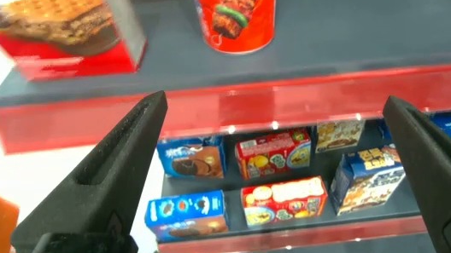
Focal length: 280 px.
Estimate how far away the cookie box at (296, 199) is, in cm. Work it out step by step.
Actual span ≈ 14.3 cm
Endpoints: (243, 207), (326, 195)
Span in the image = √((326 − 243)² + (207 − 195)²) = 84 px
Depth = focal length × actual span / span in the image = 280 × 14.3 / 84 = 47.7 cm
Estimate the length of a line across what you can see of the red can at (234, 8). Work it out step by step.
Actual span ≈ 6.0 cm
Endpoints: (196, 8), (274, 8)
Span in the image = 274 − 196 = 78 px
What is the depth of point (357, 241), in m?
0.543
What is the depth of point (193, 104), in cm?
21.8
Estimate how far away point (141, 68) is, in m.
0.230
